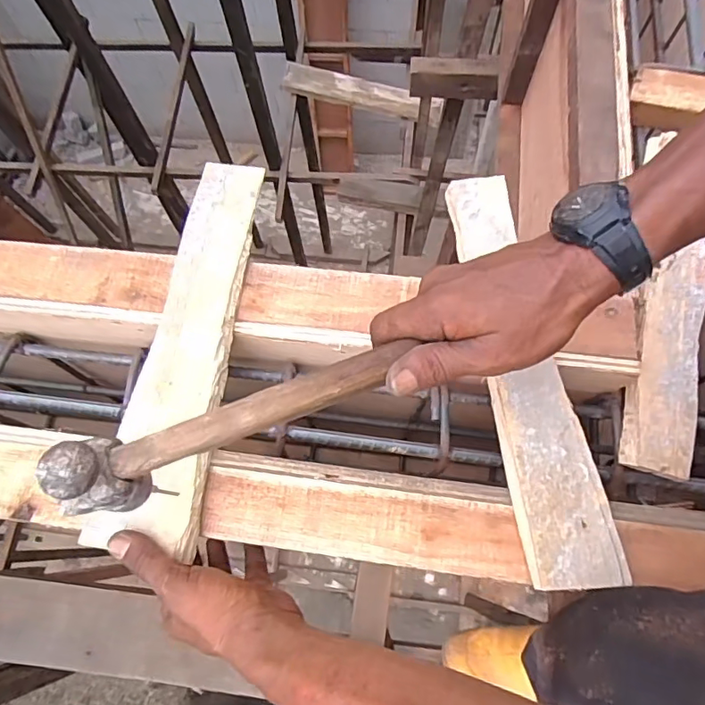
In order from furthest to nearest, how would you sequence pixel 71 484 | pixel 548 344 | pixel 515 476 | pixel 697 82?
1. pixel 697 82
2. pixel 515 476
3. pixel 548 344
4. pixel 71 484

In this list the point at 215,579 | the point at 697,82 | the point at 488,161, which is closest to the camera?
the point at 215,579

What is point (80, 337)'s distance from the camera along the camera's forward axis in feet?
1.695

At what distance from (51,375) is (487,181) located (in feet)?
1.876

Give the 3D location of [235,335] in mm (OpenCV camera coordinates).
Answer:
(-103, -14, 457)

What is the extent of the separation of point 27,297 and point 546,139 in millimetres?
739

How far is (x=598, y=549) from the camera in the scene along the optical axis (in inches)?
14.49

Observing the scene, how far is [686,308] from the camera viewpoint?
0.470 metres

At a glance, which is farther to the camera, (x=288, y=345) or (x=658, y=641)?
(x=288, y=345)

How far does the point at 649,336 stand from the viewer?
18.13 inches

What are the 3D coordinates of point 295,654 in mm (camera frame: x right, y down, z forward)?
(-32, 173, 299)

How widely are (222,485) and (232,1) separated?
169.7cm

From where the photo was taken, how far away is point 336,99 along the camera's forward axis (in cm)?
242.7

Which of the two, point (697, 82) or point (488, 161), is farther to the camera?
point (488, 161)

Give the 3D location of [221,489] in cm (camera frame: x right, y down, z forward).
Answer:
(-10.4, 10.8, 41.3)

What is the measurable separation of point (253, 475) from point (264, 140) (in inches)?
81.54

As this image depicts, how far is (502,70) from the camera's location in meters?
1.054

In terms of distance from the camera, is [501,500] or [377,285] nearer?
[501,500]

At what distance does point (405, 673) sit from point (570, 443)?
21.0 cm

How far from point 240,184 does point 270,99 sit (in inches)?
90.25

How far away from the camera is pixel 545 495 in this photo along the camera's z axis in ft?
1.254

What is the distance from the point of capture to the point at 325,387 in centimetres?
29.7

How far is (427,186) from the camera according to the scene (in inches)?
59.75
